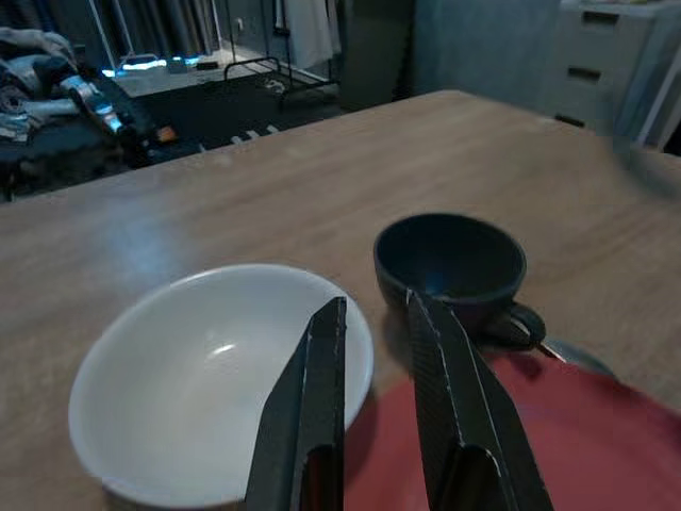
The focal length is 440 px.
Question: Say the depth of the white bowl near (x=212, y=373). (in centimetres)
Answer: 27.6 centimeters

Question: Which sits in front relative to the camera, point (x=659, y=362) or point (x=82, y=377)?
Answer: point (x=82, y=377)

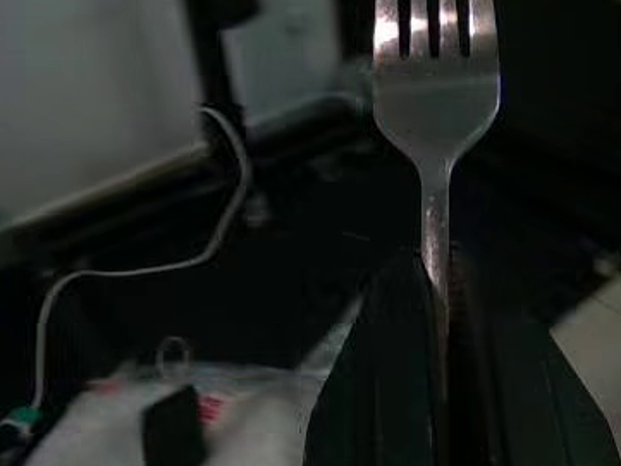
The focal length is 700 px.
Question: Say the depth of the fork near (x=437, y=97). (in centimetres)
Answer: 11.8 centimeters

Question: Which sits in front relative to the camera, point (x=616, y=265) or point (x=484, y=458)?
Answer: point (x=484, y=458)

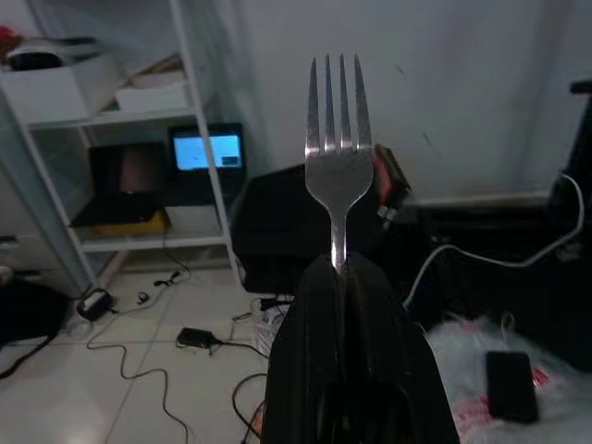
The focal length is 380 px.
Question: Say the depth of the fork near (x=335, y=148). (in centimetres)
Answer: 12.0 centimeters

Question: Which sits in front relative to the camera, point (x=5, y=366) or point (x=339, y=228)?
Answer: point (x=339, y=228)

